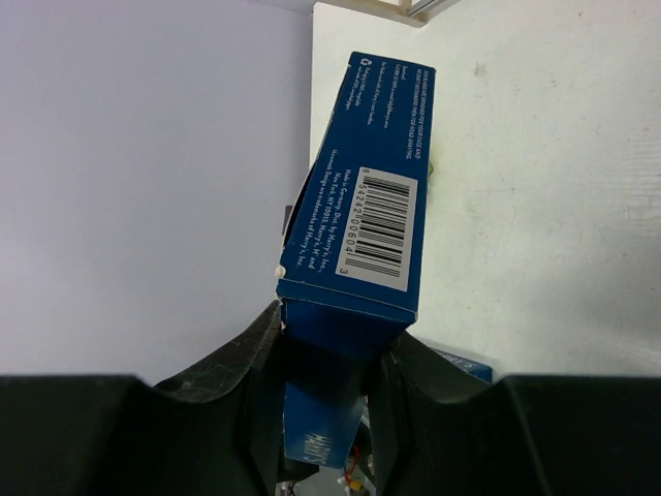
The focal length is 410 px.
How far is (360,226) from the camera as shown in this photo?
9.7 centimetres

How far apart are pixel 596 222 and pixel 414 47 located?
331mm

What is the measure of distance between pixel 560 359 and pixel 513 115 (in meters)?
0.22

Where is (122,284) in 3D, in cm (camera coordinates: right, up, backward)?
(-39.9, -7.4, -78.3)

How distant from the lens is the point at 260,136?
860 mm

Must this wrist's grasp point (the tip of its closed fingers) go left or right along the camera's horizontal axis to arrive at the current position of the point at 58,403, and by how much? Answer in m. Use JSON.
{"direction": "left", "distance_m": 0.019}

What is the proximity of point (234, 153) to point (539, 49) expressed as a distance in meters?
0.62

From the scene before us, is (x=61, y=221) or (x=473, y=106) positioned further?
(x=61, y=221)

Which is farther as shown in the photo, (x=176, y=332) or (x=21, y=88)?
(x=176, y=332)

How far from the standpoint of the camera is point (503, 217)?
391 millimetres

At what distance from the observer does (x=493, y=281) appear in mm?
404

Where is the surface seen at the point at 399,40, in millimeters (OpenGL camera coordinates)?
(96, 280, -550)

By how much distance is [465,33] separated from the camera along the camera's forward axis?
435 millimetres

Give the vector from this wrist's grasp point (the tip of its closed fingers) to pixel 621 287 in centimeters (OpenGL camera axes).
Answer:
(21.6, -1.1, -14.3)

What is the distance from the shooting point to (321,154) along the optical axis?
0.11 m

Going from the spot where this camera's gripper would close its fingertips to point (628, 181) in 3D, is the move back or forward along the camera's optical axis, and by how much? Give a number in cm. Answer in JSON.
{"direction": "forward", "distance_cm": 13.8}

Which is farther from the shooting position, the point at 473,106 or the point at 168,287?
the point at 168,287

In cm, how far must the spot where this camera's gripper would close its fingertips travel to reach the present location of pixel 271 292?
77.8

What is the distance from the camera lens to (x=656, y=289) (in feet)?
0.89

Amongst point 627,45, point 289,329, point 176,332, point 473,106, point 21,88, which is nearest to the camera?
point 289,329

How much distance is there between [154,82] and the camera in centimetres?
76.3

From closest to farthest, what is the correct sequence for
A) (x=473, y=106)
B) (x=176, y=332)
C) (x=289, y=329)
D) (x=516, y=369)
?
(x=289, y=329) < (x=516, y=369) < (x=473, y=106) < (x=176, y=332)

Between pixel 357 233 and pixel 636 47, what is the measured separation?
12.26 inches

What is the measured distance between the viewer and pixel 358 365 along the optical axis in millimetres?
109

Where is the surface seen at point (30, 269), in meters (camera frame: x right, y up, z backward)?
(-0.531, -0.040, -0.717)

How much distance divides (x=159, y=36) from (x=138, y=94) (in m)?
0.12

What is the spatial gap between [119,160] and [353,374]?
30.69 inches
